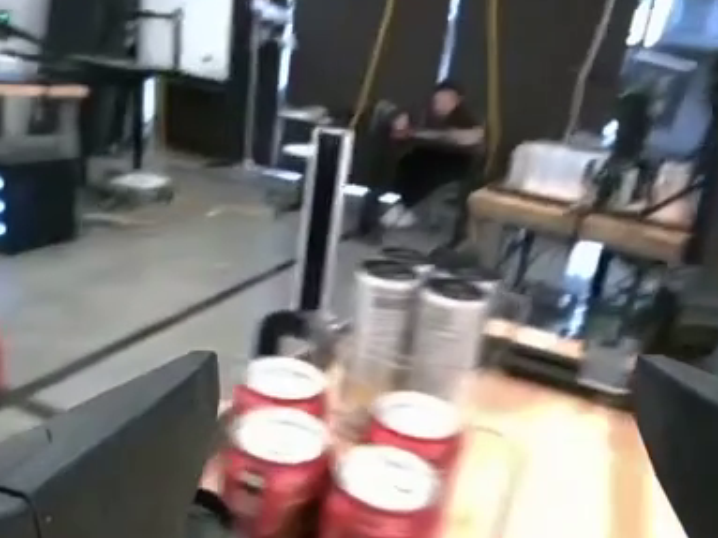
Range to the spot at pixel [261, 66] (feet)? Digits only.
=> 13.1
Range to the spot at pixel [165, 370] (feet)? Digits only.
=> 0.3
Range to the spot at pixel [70, 34] (feet)? Digits only.
=> 13.0
Range to the spot at pixel [696, 523] (feet)? Digits only.
=> 0.3
